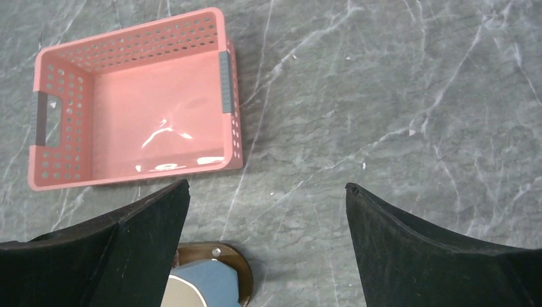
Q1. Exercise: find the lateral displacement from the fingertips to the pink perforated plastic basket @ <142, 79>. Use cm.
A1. Estimate: 21.7 cm to the left.

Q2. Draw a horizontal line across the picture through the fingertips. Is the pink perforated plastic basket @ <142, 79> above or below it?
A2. In the picture, the pink perforated plastic basket @ <142, 79> is above the fingertips.

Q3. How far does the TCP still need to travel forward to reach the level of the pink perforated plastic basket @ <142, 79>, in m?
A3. The pink perforated plastic basket @ <142, 79> is 0.303 m ahead.

